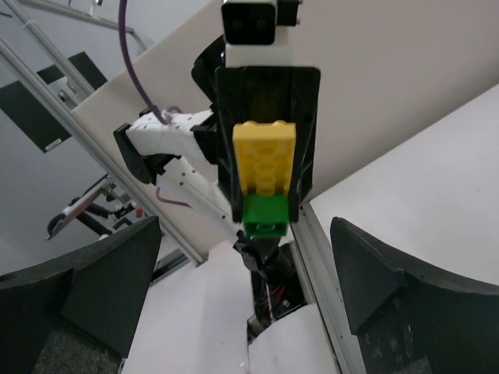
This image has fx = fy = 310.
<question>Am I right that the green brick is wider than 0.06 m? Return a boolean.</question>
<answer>False</answer>
